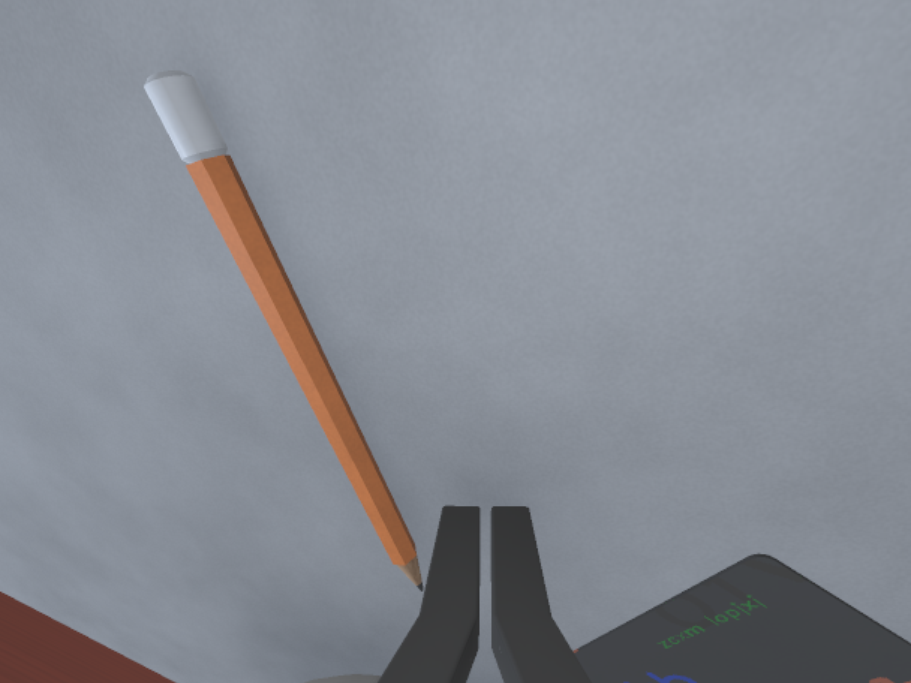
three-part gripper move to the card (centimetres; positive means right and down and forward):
6.5, 2.8, -1.0
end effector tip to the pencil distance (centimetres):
6.6
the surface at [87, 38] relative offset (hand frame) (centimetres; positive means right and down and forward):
-6.9, -9.4, 2.3
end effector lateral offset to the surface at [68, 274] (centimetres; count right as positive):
-10.1
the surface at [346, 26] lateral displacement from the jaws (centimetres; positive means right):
-2.1
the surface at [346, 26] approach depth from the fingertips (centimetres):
1.0
